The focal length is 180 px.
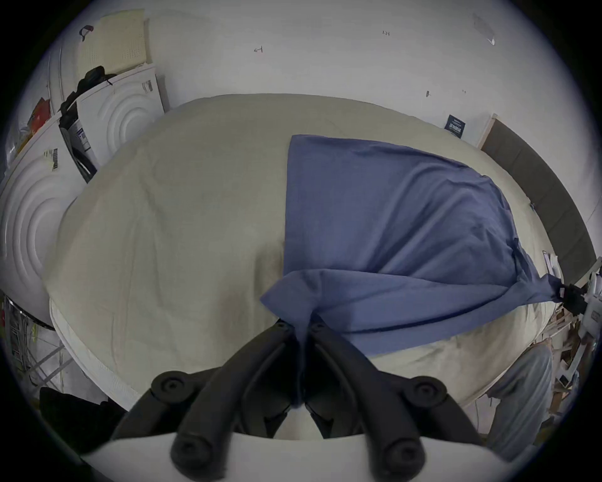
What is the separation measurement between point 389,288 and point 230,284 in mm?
149

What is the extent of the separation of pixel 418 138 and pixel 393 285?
23.14 inches

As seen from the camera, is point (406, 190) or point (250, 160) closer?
point (406, 190)

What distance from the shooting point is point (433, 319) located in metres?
0.136

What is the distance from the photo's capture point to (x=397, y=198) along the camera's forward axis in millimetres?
230

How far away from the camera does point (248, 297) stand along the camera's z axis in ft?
0.511

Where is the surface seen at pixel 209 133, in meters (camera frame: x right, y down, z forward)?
(-0.230, -0.270, 0.353)

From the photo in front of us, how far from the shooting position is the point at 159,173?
0.854 feet

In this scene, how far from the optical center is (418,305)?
13.9cm

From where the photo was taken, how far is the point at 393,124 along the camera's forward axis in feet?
1.635

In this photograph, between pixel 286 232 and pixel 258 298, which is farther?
pixel 286 232

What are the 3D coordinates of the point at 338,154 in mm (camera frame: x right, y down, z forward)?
(64, -152, 284)

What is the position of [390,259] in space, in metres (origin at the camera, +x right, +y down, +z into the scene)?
(0.095, 0.019, 0.174)

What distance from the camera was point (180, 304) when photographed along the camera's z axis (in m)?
0.143

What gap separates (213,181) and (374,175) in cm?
25.3

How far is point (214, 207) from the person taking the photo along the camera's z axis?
215 mm

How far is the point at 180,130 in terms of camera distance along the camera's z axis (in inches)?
15.27

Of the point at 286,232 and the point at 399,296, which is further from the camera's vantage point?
the point at 286,232

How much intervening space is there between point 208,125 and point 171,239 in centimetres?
40.3

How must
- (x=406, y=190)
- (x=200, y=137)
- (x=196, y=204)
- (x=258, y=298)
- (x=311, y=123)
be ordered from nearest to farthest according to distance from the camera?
1. (x=258, y=298)
2. (x=196, y=204)
3. (x=406, y=190)
4. (x=200, y=137)
5. (x=311, y=123)

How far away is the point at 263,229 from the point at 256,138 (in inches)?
9.84

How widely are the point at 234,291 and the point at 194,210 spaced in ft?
0.435

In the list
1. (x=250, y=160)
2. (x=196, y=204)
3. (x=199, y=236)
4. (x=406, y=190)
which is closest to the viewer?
(x=199, y=236)
